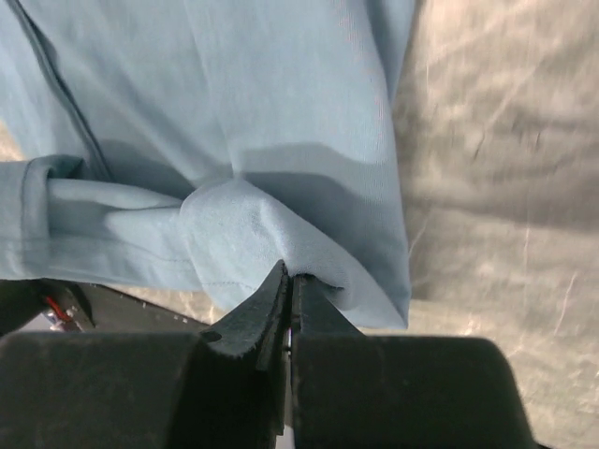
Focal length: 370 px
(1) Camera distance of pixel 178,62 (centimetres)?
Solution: 17.7
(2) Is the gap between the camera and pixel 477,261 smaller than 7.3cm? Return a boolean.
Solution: false
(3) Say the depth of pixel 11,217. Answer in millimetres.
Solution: 200
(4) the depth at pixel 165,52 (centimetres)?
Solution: 17.7
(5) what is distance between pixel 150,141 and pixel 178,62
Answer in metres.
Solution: 0.057
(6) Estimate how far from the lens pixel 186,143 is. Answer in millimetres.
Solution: 203
